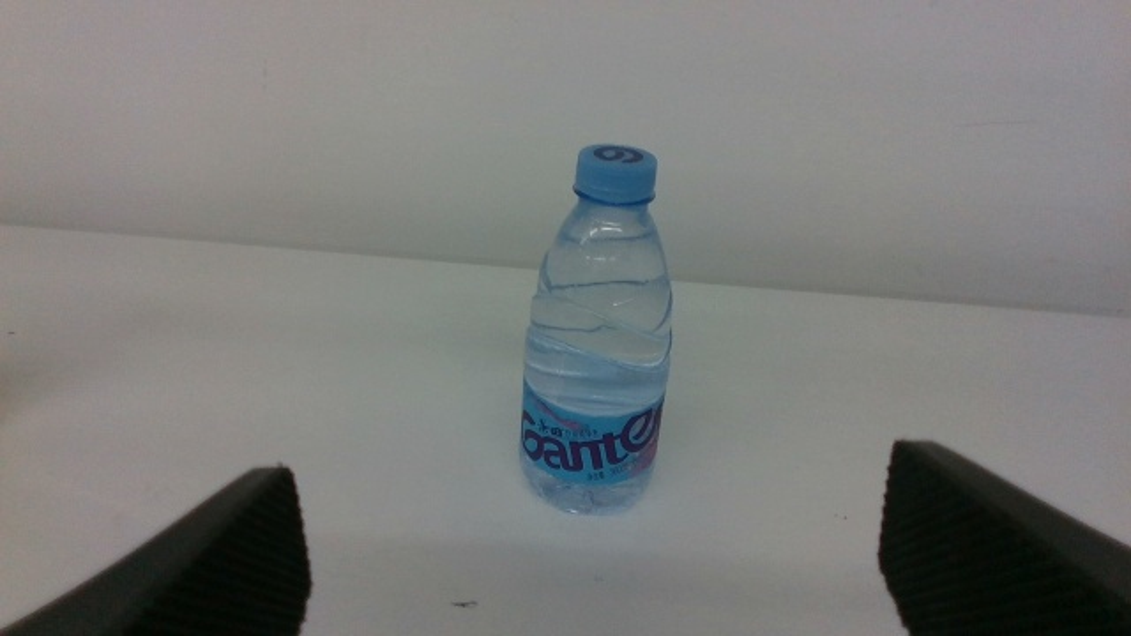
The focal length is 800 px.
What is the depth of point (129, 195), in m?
0.629
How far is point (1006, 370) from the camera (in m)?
0.538
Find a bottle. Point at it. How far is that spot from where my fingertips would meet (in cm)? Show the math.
Where the fingertips would meet: at (602, 537), depth ≈ 11.9 cm
Bottle: at (598, 334), depth ≈ 32.9 cm
Ahead = object depth − fingertip depth = 32.9 − 11.9 = 21.0 cm
Right of the fingertips ≈ 1.1 cm
Down from the fingertips ≈ -2.7 cm
Straight-line distance = √(ahead² + right² + down²) = √(21.0² + 1.1² + (-2.7)²) = 21.2 cm
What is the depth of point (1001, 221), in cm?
62.0
